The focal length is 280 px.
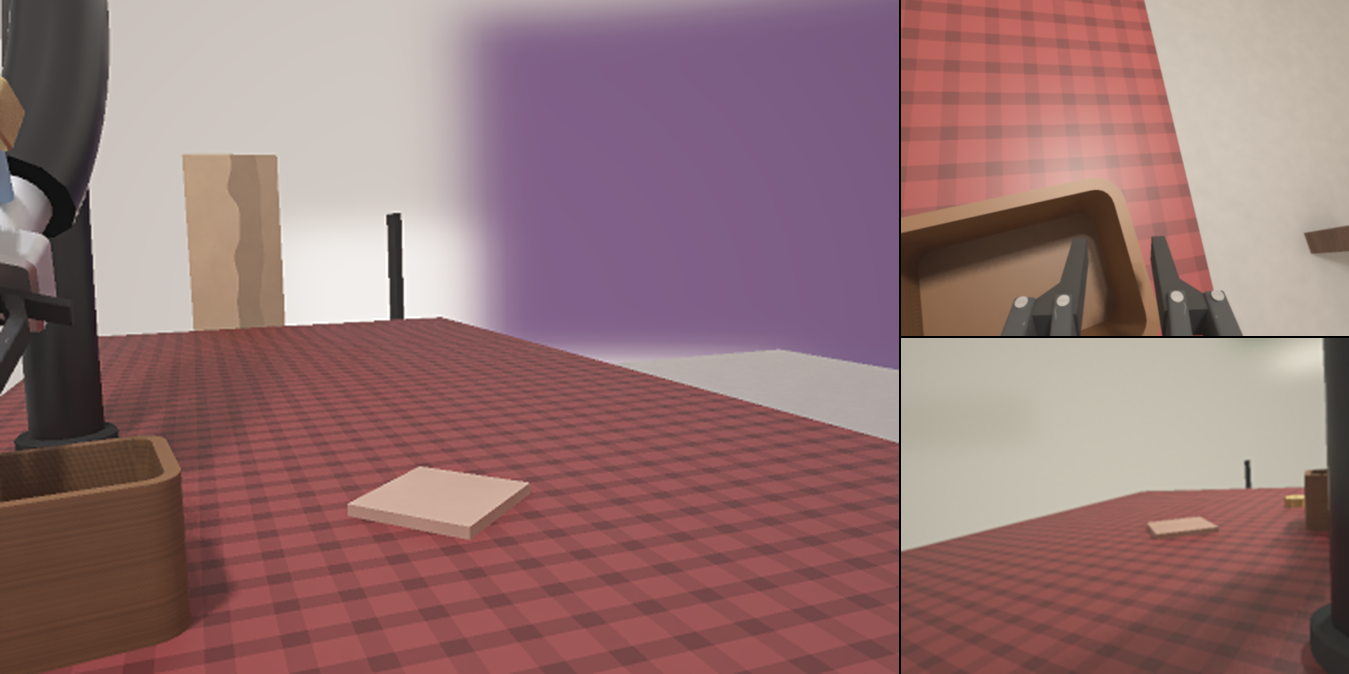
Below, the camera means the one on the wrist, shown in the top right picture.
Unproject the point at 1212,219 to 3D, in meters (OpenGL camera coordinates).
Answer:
(0.366, -0.215, -1.155)

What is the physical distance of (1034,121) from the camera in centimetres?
27.0

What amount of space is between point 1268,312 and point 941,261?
122.0 centimetres

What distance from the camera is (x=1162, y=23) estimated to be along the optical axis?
1477 millimetres

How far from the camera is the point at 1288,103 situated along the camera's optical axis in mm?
1519

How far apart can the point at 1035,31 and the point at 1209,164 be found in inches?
41.79

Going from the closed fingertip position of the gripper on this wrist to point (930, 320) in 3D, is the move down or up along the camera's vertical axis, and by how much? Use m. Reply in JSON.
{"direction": "down", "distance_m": 0.067}

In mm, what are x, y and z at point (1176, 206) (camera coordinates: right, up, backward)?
(52, -38, -279)

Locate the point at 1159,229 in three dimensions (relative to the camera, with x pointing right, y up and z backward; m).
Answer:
(0.033, -0.059, -0.266)

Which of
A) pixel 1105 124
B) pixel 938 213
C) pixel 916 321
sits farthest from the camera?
pixel 1105 124

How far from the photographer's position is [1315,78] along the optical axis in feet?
5.444

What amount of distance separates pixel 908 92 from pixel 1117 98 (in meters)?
0.194

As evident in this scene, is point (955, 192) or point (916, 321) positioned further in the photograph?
point (955, 192)

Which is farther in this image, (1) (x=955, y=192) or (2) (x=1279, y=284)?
(2) (x=1279, y=284)

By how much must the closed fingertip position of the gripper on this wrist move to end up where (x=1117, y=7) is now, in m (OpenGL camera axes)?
(-0.007, 0.245, -0.215)

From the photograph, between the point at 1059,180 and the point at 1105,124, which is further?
the point at 1105,124

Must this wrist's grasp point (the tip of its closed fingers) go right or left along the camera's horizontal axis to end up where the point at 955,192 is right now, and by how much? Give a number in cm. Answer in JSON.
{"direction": "left", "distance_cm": 13.8}

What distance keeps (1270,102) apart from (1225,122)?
13.21 inches

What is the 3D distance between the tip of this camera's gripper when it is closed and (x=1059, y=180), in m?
0.135

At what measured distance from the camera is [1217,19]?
1609 mm

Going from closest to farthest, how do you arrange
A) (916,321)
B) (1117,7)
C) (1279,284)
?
1. (916,321)
2. (1117,7)
3. (1279,284)

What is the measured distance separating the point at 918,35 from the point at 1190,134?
3.687 feet

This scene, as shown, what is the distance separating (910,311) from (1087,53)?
0.278 meters

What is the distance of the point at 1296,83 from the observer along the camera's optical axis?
1597mm

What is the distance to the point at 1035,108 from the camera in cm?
27.5

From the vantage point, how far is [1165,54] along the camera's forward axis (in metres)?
1.407

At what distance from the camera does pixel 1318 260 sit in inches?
48.05
